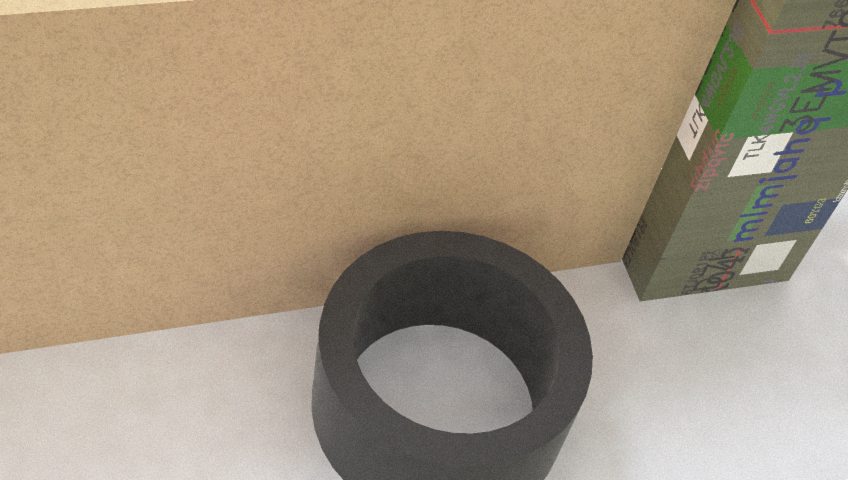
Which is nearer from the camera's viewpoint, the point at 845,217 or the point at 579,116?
the point at 579,116

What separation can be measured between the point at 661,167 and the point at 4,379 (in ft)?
0.883

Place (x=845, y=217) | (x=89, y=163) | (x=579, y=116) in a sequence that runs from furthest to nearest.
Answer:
(x=845, y=217) > (x=579, y=116) > (x=89, y=163)

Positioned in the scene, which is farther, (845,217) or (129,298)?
(845,217)

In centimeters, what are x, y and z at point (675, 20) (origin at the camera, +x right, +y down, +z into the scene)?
(8.6, -7.5, 39.9)

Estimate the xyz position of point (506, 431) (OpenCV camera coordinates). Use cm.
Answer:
(2.9, 6.6, 40.3)

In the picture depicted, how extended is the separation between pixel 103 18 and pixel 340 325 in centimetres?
14.3

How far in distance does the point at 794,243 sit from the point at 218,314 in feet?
0.801

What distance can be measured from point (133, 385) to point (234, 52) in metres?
0.156

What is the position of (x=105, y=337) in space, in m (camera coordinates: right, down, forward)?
(-0.126, 0.038, 0.460)

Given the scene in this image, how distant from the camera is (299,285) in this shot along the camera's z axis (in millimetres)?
467

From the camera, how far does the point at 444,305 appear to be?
0.473 meters

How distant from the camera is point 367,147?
0.410m

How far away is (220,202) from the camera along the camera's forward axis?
1.353 feet

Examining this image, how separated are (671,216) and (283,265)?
0.156 metres

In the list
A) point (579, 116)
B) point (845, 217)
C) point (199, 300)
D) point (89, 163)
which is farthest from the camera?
point (845, 217)

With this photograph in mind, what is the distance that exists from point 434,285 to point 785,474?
6.24 inches

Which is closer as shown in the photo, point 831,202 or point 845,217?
point 831,202

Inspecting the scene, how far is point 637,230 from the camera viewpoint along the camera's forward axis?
499mm

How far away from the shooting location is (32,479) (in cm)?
42.1

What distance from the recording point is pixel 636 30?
398 millimetres

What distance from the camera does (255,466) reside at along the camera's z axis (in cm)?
43.5

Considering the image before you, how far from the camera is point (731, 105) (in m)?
0.412
